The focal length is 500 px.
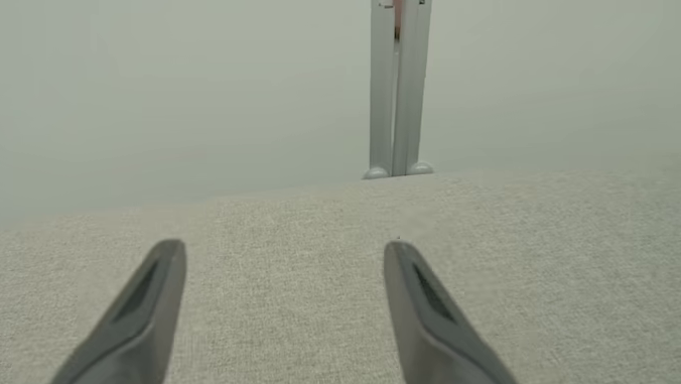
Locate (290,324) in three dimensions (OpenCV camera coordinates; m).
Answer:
(-0.027, 0.072, 0.263)

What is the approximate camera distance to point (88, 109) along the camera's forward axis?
64.2 centimetres

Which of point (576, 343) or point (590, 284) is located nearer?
point (576, 343)

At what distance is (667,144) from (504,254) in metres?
0.662

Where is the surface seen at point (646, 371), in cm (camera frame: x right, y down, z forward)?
(13.9, 8.3, 23.8)

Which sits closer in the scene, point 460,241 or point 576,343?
point 576,343

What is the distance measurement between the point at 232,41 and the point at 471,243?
0.446 meters

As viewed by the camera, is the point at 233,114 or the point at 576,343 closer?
the point at 576,343

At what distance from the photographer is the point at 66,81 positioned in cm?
62.0

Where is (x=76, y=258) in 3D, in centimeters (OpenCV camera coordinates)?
(-18.9, 4.7, 33.1)

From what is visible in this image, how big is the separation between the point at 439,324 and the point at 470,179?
352mm

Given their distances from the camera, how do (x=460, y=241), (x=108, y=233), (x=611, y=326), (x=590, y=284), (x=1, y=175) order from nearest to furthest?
(x=611, y=326)
(x=590, y=284)
(x=460, y=241)
(x=108, y=233)
(x=1, y=175)

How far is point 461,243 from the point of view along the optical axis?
333mm

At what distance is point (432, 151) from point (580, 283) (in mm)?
487

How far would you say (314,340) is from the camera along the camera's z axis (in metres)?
0.253

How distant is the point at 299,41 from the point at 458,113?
0.252 meters

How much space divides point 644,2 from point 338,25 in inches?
16.09

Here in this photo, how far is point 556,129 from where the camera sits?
78.8 centimetres

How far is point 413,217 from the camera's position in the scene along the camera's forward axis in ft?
1.213

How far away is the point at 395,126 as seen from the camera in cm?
74.0

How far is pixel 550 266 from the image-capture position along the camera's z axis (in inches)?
12.17

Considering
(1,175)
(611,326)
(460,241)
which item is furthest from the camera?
(1,175)

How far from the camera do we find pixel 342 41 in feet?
2.207
